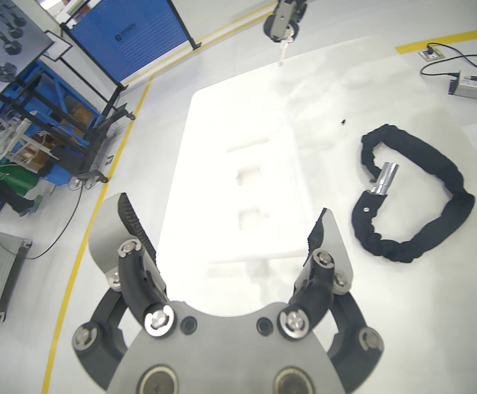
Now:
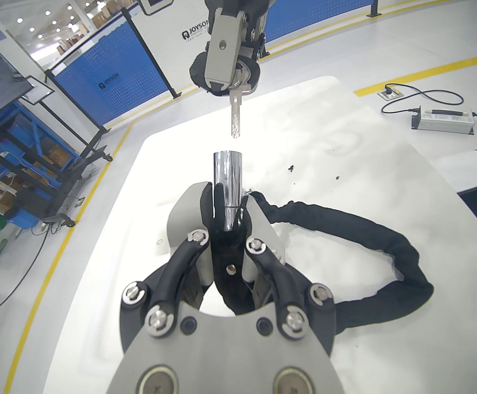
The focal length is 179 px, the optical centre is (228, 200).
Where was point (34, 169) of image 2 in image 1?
[62, 128]
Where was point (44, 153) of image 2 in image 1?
[69, 112]
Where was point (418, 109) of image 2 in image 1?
[457, 74]
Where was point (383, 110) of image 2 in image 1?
[422, 71]
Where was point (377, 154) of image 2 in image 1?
[416, 114]
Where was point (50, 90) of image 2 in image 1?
[69, 45]
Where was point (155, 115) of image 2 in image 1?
[175, 69]
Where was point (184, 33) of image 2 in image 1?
out of view
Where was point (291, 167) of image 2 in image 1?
[343, 121]
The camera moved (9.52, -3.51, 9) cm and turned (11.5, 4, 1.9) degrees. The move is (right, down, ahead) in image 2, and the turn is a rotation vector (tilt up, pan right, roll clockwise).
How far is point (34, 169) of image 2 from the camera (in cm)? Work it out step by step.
Match in image 1: (62, 128)
Lens distortion: too large to triangulate
Estimated depth ≈ 199.3 cm
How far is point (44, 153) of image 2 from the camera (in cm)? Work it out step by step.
Match in image 1: (69, 112)
Lens distortion: too large to triangulate
Estimated depth ≈ 222.2 cm
